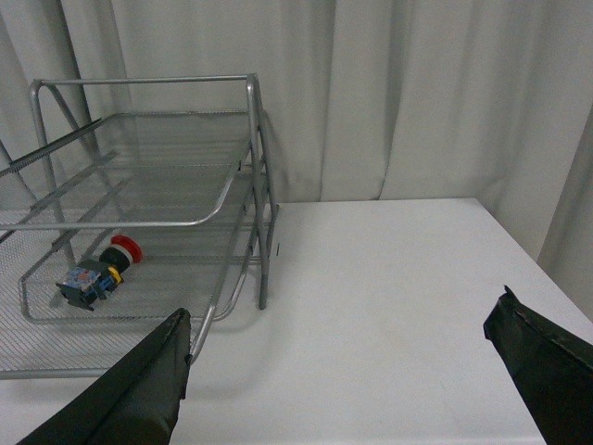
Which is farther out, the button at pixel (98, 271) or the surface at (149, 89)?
The surface at (149, 89)
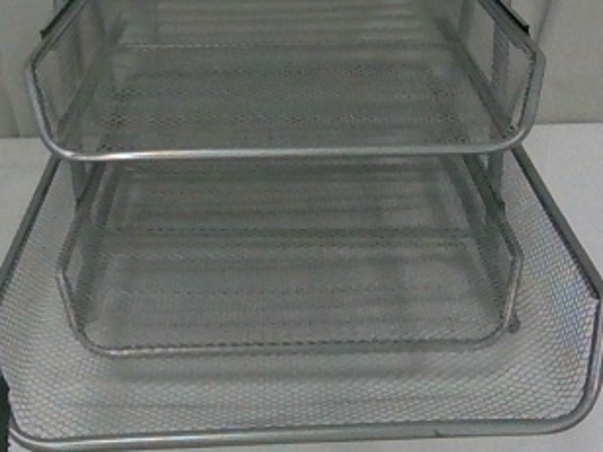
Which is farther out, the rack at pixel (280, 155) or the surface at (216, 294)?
The surface at (216, 294)
